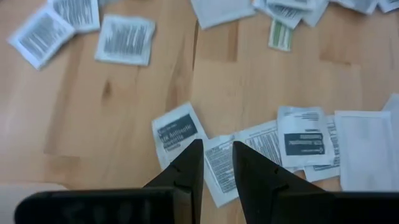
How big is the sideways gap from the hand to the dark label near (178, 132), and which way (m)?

Left: 0.032 metres

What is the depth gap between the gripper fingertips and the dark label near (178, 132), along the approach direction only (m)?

0.076 metres

